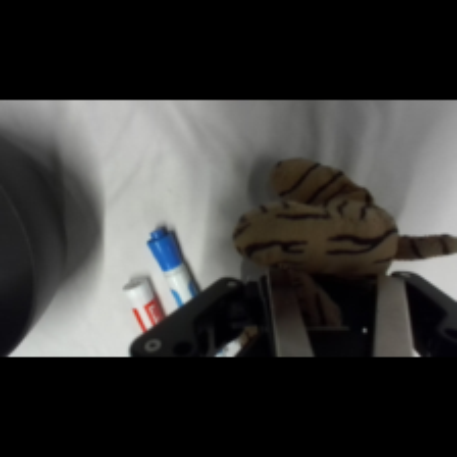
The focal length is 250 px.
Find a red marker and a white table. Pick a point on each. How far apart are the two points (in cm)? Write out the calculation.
Red marker: at (143, 302), depth ≈ 18.4 cm
White table: at (205, 164), depth ≈ 16.6 cm
Difference in the image plane ≈ 11.0 cm
Depth difference = 18.4 − 16.6 = 1.8 cm
Total distance = √(difference in the image plane² + depth difference²) = √(11.0² + 1.8²) = 11.1 cm
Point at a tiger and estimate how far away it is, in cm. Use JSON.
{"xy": [319, 227], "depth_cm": 11.3}
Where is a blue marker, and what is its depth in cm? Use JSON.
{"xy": [172, 264], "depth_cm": 17.4}
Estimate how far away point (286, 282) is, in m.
0.105
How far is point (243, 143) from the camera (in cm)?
16.1
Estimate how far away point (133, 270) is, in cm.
19.2
